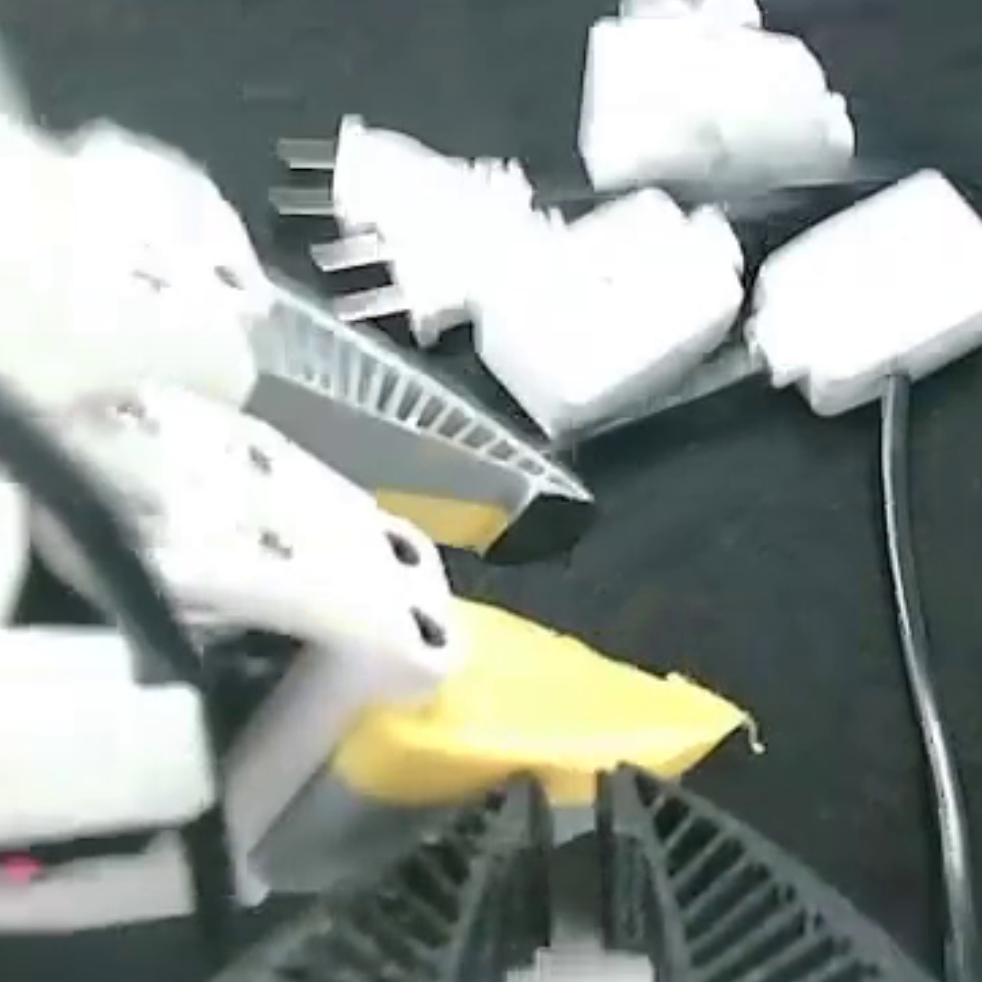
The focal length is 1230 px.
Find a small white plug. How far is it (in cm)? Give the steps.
Location: (695, 104)
Opposite edges: (580, 101), (848, 114)
Apparent span = √((848 - 580)² + (114 - 101)²) = 268 px
Real span ≈ 5.7 cm
Depth = focal length × real span / apparent span = 1230 × 5.7 / 268 = 26.2 cm
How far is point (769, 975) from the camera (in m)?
0.094
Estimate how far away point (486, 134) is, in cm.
27.8
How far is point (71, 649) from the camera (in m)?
0.095
